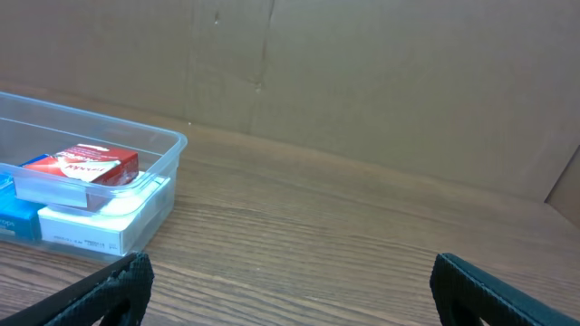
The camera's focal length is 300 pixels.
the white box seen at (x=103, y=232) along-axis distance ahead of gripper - 14.7 centimetres.
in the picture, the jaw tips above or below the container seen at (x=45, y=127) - Below.
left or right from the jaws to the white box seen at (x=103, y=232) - Left.
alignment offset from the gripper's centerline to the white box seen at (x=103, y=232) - Left by 17.2 centimetres; down by 10.2 centimetres.
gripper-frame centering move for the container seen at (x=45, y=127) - Left by 30.8 centimetres; down by 4.2 centimetres.
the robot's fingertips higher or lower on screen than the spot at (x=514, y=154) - Lower.
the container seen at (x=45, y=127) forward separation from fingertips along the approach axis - 27.9 centimetres.
